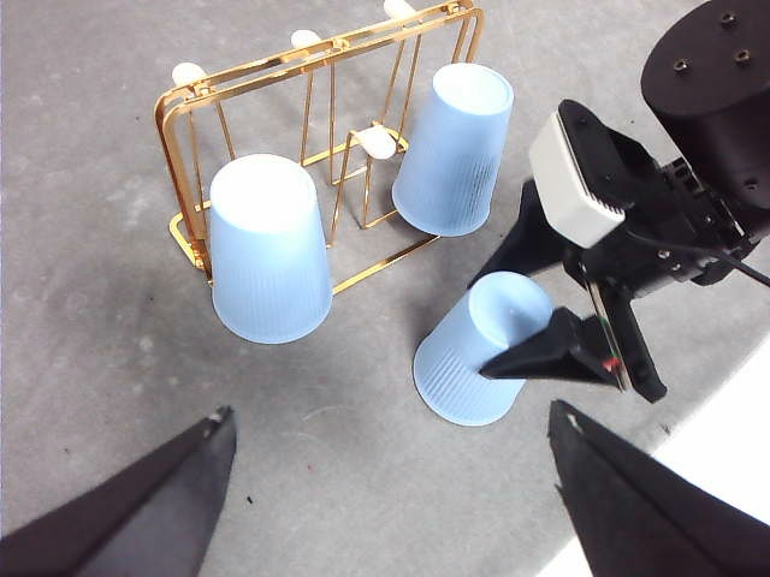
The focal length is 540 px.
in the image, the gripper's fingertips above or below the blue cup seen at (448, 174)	below
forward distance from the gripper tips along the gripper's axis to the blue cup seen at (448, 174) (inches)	11.7
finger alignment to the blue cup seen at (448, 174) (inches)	right: 1.5; up: 0.4
